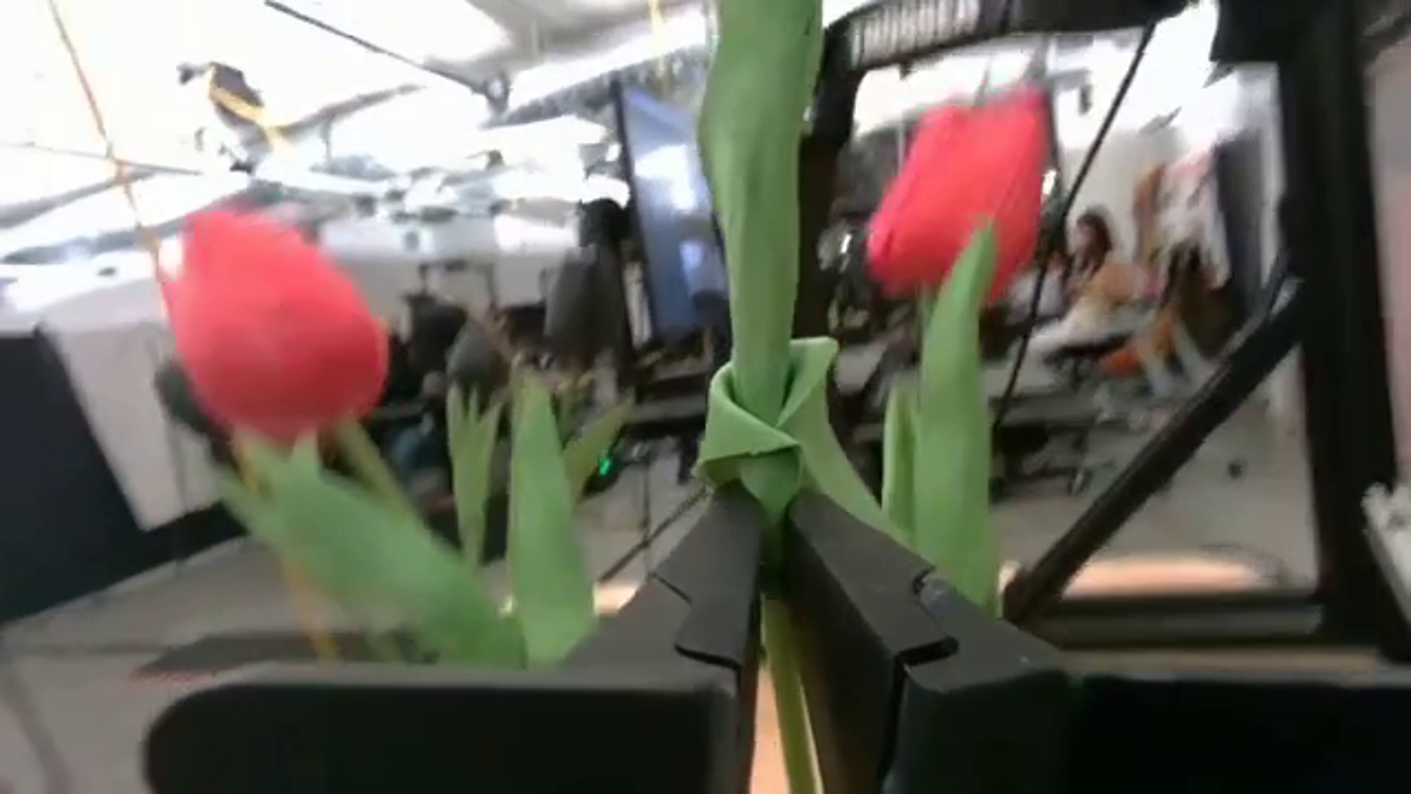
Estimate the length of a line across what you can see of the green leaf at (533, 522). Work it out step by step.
Physical size ≈ 1.3 cm
Edges: (510, 527), (573, 515)
Size in the image = √((573 − 510)² + (527 − 515)²) = 64 px
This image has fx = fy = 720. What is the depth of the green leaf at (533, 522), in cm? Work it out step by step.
Distance from the camera = focal length × physical size ÷ size in the image = 720 × 1.3 ÷ 64 = 14.6 cm
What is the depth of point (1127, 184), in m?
4.016
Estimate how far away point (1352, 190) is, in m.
0.426
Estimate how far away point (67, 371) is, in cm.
401.7
